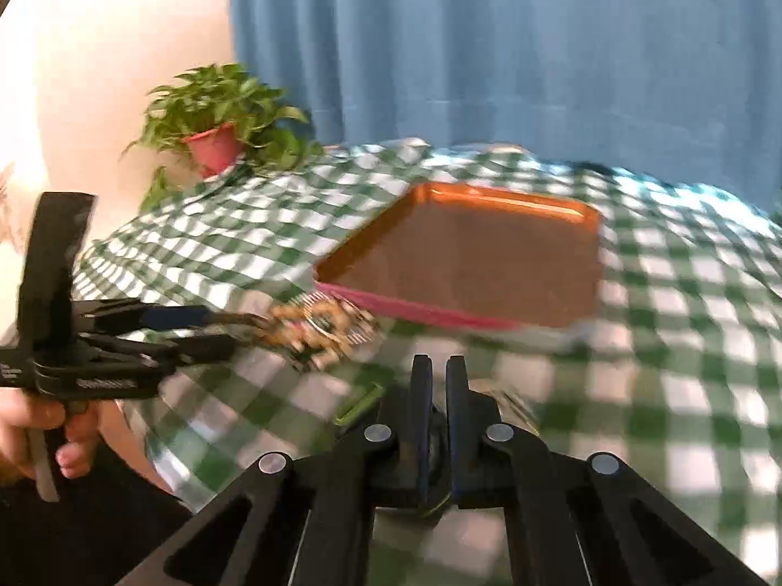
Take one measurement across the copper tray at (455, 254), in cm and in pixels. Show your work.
Actual span ≈ 26.4 cm
Edge pixels: (339, 246), (599, 266)
Span in pixels = √((599 - 339)² + (266 - 246)²) = 261 px
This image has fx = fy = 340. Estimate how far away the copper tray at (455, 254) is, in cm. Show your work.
Depth = focal length · actual span / span in pixels = 340 · 26.4 / 261 = 34.4 cm
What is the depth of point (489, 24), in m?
0.485
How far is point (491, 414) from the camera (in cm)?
8.7
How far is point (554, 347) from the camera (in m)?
0.216
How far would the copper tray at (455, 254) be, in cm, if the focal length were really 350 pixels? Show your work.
Depth = focal length · actual span / span in pixels = 350 · 26.4 / 261 = 35.4 cm
